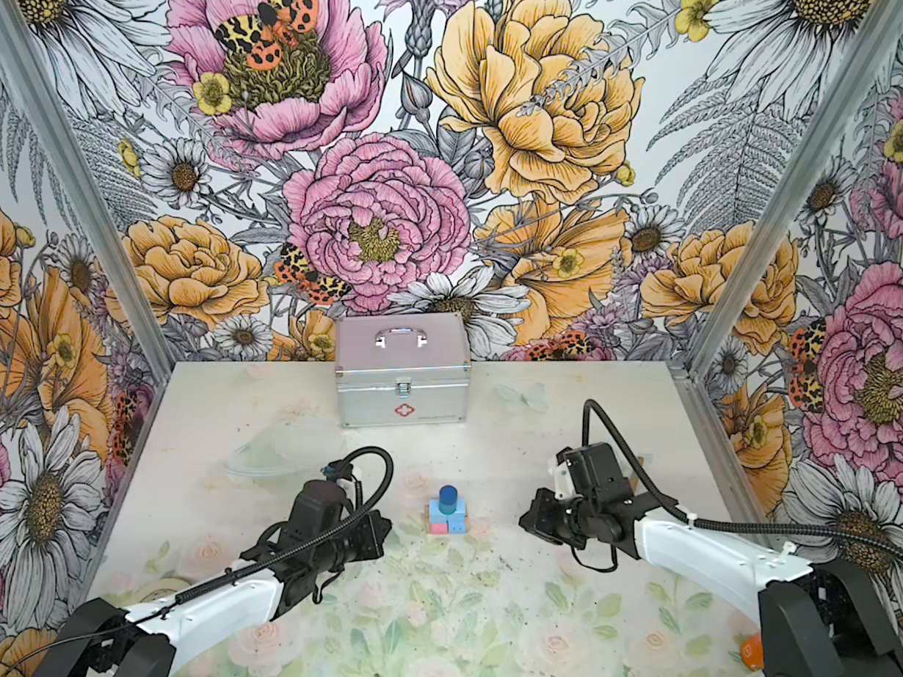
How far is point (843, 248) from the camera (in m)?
0.868
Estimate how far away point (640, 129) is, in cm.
89.5
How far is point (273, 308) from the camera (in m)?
1.149
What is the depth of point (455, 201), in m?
0.981
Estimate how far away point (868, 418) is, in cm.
82.3
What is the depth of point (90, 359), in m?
0.980
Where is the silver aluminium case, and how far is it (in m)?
(390, 373), 1.032 m
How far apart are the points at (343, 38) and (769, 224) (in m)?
0.787
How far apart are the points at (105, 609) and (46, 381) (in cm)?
54.2
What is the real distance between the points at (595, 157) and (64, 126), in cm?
84.0
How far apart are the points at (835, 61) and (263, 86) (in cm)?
85.0
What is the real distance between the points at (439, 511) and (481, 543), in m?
0.098
